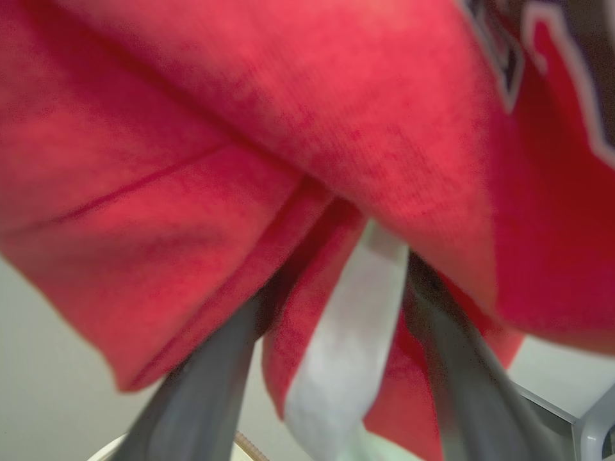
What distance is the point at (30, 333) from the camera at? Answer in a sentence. In camera coordinates, the point at (30, 333) has a depth of 63.4 centimetres.
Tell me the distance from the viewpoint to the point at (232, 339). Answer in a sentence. The point at (232, 339) appears at a camera distance of 7.4 centimetres.
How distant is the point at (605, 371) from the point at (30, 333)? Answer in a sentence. A straight line from the point at (30, 333) to the point at (605, 371) would be 107.5 centimetres long.
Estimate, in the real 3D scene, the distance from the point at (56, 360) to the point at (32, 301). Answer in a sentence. The point at (56, 360) and the point at (32, 301) sit about 17.2 centimetres from each other.
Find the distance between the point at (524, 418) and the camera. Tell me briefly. The point at (524, 418) sits 5.2 centimetres from the camera.
